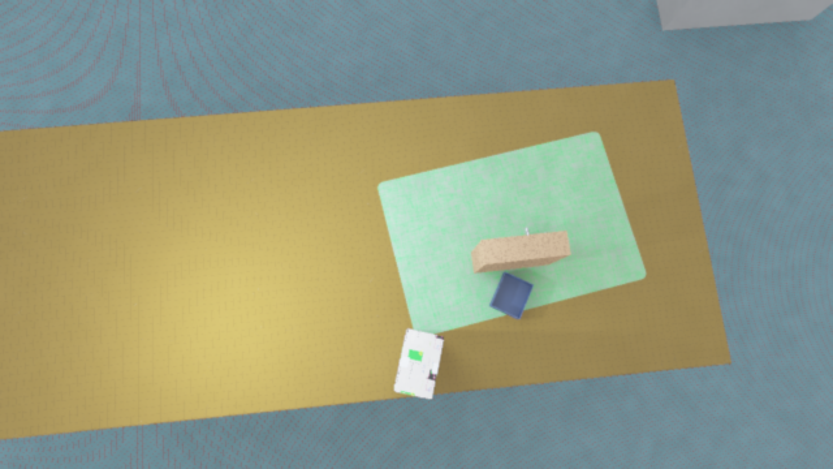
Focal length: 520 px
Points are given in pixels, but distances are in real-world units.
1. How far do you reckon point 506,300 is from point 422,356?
around 28 cm
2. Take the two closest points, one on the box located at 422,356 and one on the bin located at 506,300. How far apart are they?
around 13 cm
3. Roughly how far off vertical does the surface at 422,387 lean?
around 90°
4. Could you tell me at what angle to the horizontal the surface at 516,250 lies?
around 0°
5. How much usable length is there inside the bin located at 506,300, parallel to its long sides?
around 8 cm
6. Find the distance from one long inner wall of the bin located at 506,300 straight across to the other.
around 7 cm
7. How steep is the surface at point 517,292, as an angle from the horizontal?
around 0°
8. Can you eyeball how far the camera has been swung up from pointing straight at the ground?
around 11°
